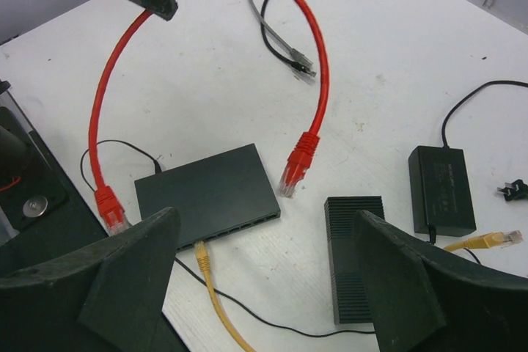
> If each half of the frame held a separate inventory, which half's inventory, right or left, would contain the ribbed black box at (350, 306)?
right
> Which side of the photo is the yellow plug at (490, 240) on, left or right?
right
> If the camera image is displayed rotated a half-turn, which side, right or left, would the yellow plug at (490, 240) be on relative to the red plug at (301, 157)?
left
